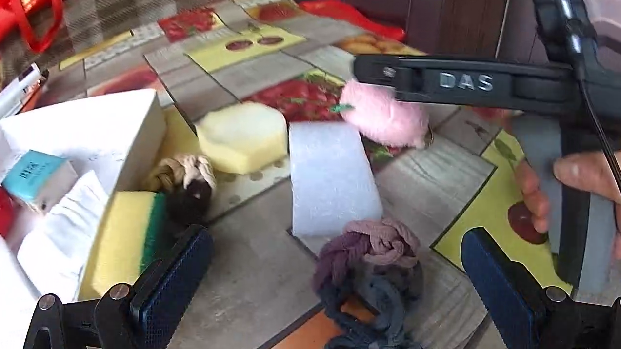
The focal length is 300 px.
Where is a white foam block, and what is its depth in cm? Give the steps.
Position in the image: (330, 180)
Endpoints: (290, 181), (373, 178)
Apparent size = sqrt((373 - 290)**2 + (181 - 178)**2) = 83 px
Physical size ~ 5.2 cm
Depth = focal length * physical size / apparent size = 300 * 5.2 / 83 = 18.8 cm
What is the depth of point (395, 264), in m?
0.129
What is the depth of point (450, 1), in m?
0.468
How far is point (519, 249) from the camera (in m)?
0.161
